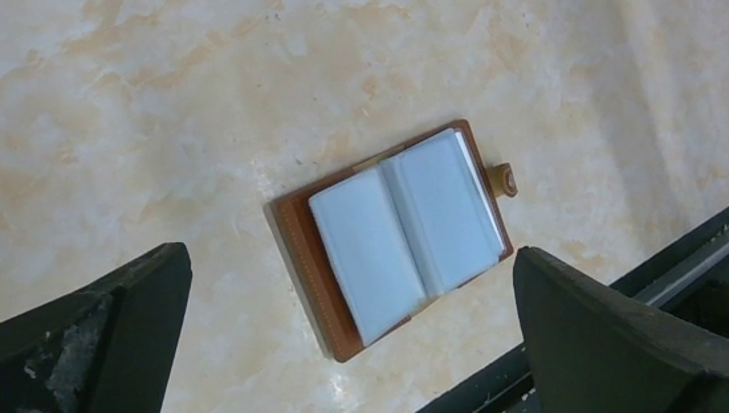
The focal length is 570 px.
Query: How far is point (613,360) from where the picture was taken?
1: 47 millimeters
2: 381 millimeters
3: 190 millimeters
4: 95 millimeters
Result: 4
Query: Estimate the distance that separates point (618,89) and point (407,111).
1: 225 millimeters
2: 108 millimeters
Result: 1
Query: Compute the depth of point (187,363) in camera coordinates.
1: 304 millimeters
2: 182 millimeters
Result: 1
Query: Depth comparison between point (407,111) and point (618,89): which is farther?
1: point (407,111)
2: point (618,89)
Result: 2
Query: Distance of point (338,283) from the lens?
1: 340 millimeters
2: 168 millimeters
3: 686 millimeters
4: 1383 millimeters
Result: 1
Query: Which of point (31,385) and point (203,167) is at the front, depth-wise?
1: point (31,385)
2: point (203,167)
Result: 1
Query: Give me the direct distance from point (203,167) to point (338,283).
1: 103 millimeters
2: 48 millimeters
3: 219 millimeters
Result: 1
Query: Using depth, how far is point (187,363) from point (613,360)?
1: 256 millimeters
2: 121 millimeters
Result: 1
